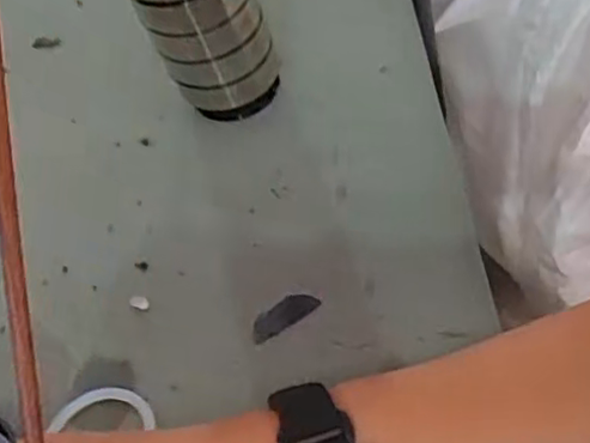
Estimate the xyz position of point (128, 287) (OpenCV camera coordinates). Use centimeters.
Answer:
(-8.9, 3.8, 43.5)

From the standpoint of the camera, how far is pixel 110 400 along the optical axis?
1.292ft

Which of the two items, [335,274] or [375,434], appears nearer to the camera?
[375,434]

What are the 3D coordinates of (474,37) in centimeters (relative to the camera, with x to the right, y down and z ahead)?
(16.0, -16.2, 66.2)

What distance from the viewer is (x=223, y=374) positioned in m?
0.39

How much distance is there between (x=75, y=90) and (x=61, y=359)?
0.20 meters

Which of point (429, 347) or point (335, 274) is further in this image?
point (335, 274)

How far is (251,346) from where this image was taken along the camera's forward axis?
15.67 inches

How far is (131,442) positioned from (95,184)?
23.6cm

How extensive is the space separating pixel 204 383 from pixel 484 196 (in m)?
0.34

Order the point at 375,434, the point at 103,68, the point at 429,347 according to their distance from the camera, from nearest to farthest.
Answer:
the point at 375,434
the point at 429,347
the point at 103,68

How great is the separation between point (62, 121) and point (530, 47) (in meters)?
0.34

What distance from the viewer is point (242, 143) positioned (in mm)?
474

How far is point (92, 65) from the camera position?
0.56m

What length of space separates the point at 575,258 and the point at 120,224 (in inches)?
15.64

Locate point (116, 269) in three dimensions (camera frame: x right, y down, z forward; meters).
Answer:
(-0.097, 0.029, 0.447)

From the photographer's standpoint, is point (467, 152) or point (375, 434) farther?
point (467, 152)

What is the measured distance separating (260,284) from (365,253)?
0.06 m

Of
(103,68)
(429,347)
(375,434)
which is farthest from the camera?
(103,68)

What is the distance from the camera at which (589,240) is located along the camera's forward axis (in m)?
0.64

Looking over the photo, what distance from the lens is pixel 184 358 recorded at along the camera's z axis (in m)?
0.40

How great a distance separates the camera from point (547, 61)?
22.28 inches

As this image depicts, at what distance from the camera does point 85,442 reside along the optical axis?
0.935 ft
